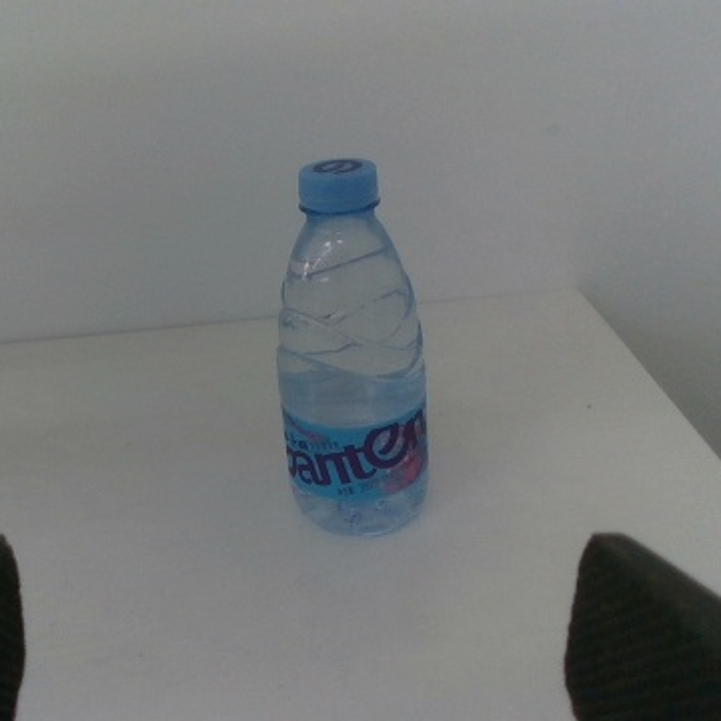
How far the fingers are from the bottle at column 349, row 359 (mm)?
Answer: 256 millimeters
